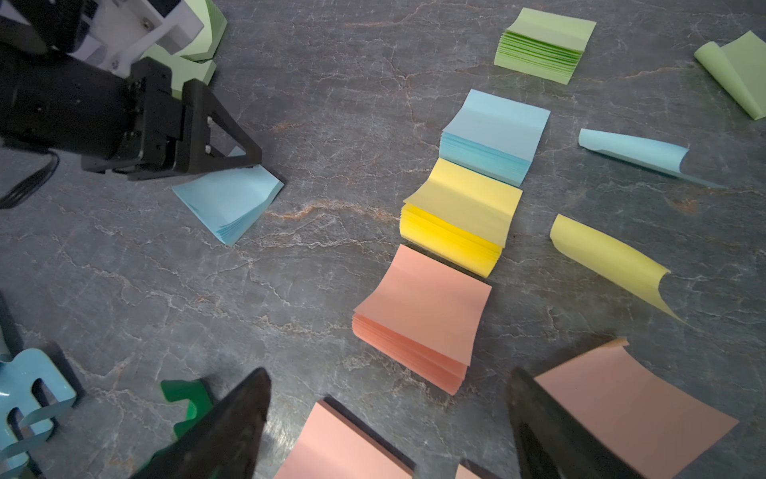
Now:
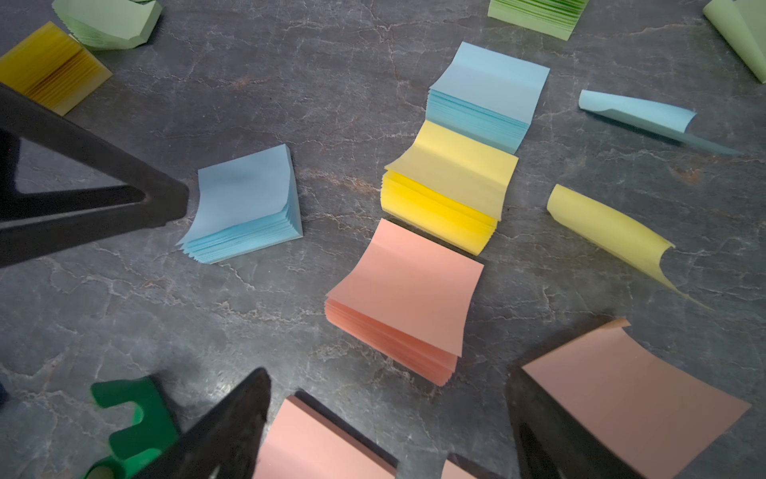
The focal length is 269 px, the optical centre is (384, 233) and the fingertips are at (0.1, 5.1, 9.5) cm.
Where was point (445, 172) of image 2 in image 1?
[456, 204]
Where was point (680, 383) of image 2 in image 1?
[678, 401]
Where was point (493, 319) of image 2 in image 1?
[501, 336]
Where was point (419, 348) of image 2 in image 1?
[434, 358]
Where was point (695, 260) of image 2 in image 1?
[693, 285]
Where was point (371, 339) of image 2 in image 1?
[392, 351]
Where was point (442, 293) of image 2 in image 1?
[454, 311]
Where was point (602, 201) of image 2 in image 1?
[601, 230]
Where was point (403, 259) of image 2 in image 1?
[420, 280]
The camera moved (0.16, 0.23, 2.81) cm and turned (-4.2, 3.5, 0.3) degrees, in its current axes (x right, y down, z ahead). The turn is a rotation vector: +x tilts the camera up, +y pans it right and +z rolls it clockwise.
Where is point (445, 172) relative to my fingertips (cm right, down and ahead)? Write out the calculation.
Match in image 1: (456, 204)
Lens distortion: small, but non-square pixels can throw off triangulation
Depth ≈ 18.9 cm
Right of the camera ≈ 4.2 cm
Down from the camera ≈ -4.0 cm
From the fingertips = (right, down, depth) − fingertips = (4.2, -4.0, 18.9) − (0.1, 5.1, 9.5) = (4.1, -9.1, 9.4) cm
If I closed now, would that point be between the fingertips? no
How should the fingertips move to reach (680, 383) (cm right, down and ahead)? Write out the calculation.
Match in image 1: (678, 401)
Lens distortion: small
Without the rotation = (678, 401) rotated by (4.2, -3.5, -0.3) degrees = (635, 365)
Parallax in x = 635 − 680 = -45 px
Pixels from centre = 635 − 384 = 251 px
Depth = (focal length × move right − pixels from centre × move ahead) ÷ parallax = (269 × 0.16 − 251 × 2.81) ÷ (-45) = (43.04 − 705.31) ÷ (-45) = -662.27 ÷ (-45) = 14.7 cm
Right of the camera ≈ 16.2 cm
Down from the camera ≈ 7.7 cm
From the fingertips = (right, down, depth) − fingertips = (16.2, 7.7, 14.7) − (0.1, 5.1, 9.5) = (16.1, 2.6, 5.2) cm
If I closed now, would that point be between the fingertips? no
